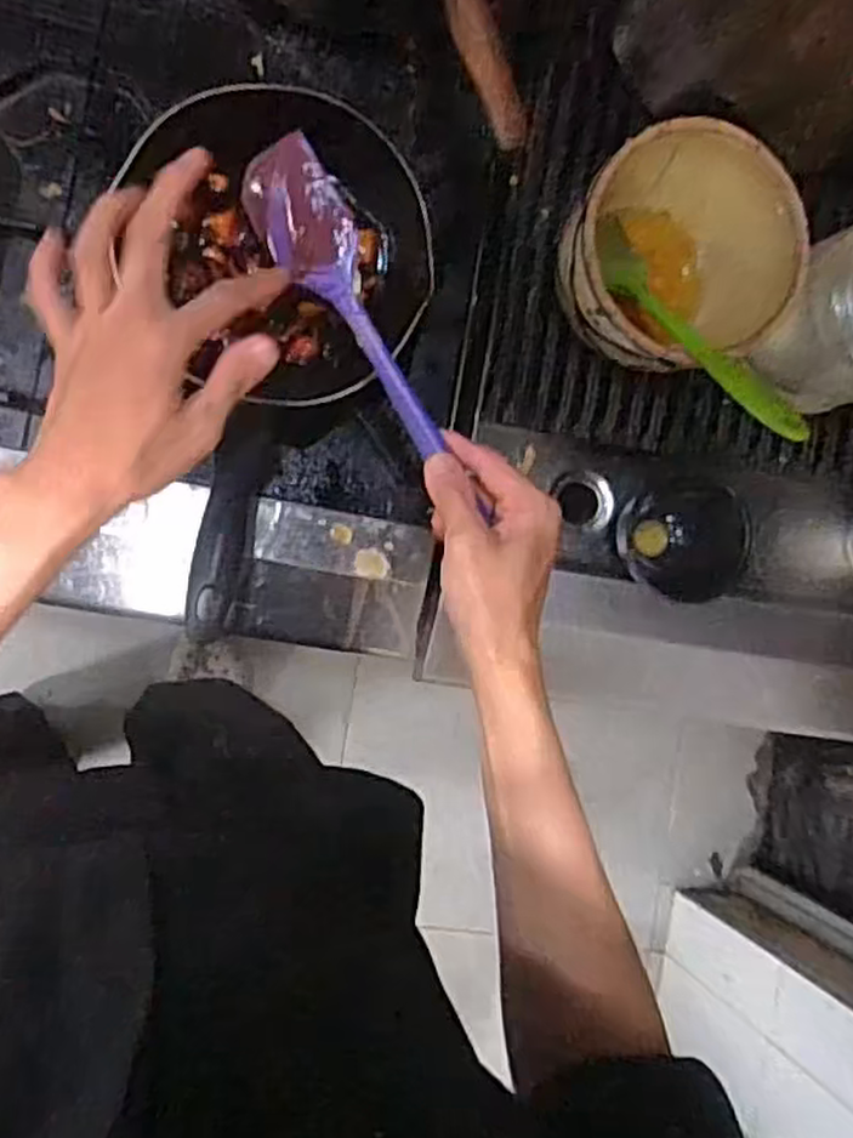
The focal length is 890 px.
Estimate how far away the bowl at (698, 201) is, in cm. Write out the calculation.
Edge pixels: (679, 117), (679, 370)
Physical span ≈ 17.4 cm
Span in pixels = 370 − 117 = 253 px
Distance = focal length × physical span ÷ span in pixels = 890 × 17.4 ÷ 253 = 61.2 cm
